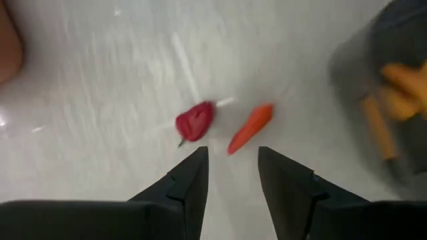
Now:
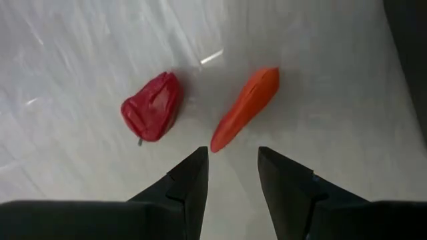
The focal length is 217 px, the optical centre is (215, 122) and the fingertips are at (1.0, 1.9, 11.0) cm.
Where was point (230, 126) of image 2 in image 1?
[242, 136]
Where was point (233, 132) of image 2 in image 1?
[244, 140]
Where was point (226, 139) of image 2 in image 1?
[239, 145]
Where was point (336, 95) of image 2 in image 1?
[307, 126]
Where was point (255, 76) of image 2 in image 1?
[258, 108]
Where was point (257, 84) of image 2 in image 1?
[260, 113]
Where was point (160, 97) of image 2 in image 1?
[202, 114]
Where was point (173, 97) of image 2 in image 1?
[209, 116]
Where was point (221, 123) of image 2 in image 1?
[236, 134]
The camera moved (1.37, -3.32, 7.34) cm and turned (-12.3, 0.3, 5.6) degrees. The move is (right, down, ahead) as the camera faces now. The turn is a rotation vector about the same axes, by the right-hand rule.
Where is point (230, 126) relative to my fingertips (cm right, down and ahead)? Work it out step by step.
Match in image 1: (242, 136)
Lens distortion: small
With the camera's turn undone = (242, 136) rotated by (12.3, -0.3, -5.6) degrees = (240, 87)
Disparity in y = 87 - 126 = -39 px
Pixels from centre = 87 - 122 = -35 px
Depth = (focal length * move down - pixels from centre * move ahead) / disparity = (217 * (-3.32) - (-35) * 7.34) / (-39) = (-720.44 - (-256.9)) / (-39) = -463.54 / (-39) = 11.9 cm
Right of the camera = (x - centre x) * depth / focal length = (230 - 215) * 11.9 / 217 = 0.8 cm
Down from the camera = (y - centre y) * depth / focal length = (126 - 122) * 11.9 / 217 = 0.2 cm
Offset = (right, down, depth) - fingertips = (0.8, 0.2, 11.9) - (1.0, 1.9, 11.0) = (-0.2, -1.7, 0.9) cm
Is that point where the fingertips would close? maybe
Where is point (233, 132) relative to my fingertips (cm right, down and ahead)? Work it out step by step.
Match in image 1: (244, 140)
Lens distortion: small
With the camera's turn undone = (244, 140) rotated by (12.3, -0.3, -5.6) degrees = (242, 90)
Disparity in y = 90 - 132 = -42 px
Pixels from centre = 90 - 122 = -32 px
Depth = (focal length * move down - pixels from centre * move ahead) / disparity = (217 * (-3.32) - (-32) * 7.34) / (-42) = (-720.44 - (-234.88)) / (-42) = -485.56 / (-42) = 11.6 cm
Right of the camera = (x - centre x) * depth / focal length = (233 - 215) * 11.6 / 217 = 1.0 cm
Down from the camera = (y - centre y) * depth / focal length = (132 - 122) * 11.6 / 217 = 0.5 cm
Offset = (right, down, depth) - fingertips = (1.0, 0.5, 11.6) - (1.0, 1.9, 11.0) = (0.0, -1.4, 0.6) cm
Is that point where the fingertips would close? maybe
